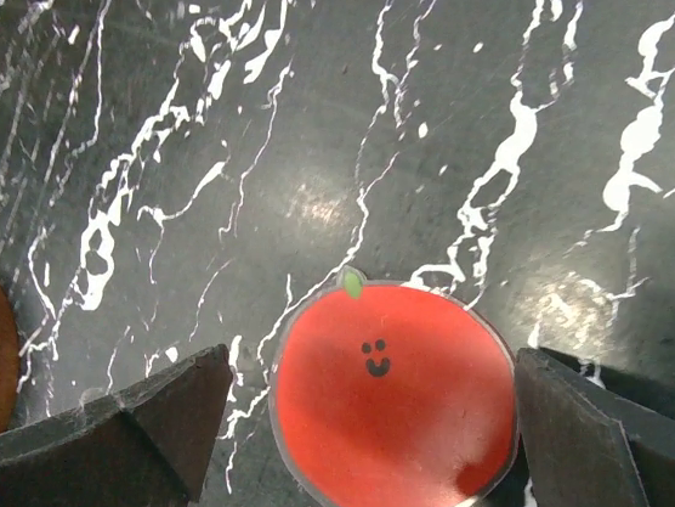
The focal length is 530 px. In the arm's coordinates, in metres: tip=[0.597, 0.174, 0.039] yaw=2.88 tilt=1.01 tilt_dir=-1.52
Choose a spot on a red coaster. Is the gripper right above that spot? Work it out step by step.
Red coaster: at (392, 400)
Where the gripper would land: (390, 357)
Offset right in the picture: about 0.000 m
Offset up in the picture: about -0.013 m
Picture right, in the arm's axes = (cos(yaw), sin(yaw)) = (cos(2.88), sin(2.88)) = (-0.966, 0.259)
Picture up, in the arm's axes = (-sin(yaw), cos(yaw)) = (-0.259, -0.966)
Move = offset right * picture right + offset up * picture up = 0.000 * (-0.966, 0.259) + (-0.013) * (-0.259, -0.966) = (0.003, 0.013) m
Target = tip + move = (0.597, 0.174) + (0.003, 0.013) = (0.600, 0.187) m
Distance to move = sqrt(0.003^2 + 0.013^2) = 0.013 m
Lined up (within 0.02 m)? 0.013 < 0.02, so yes
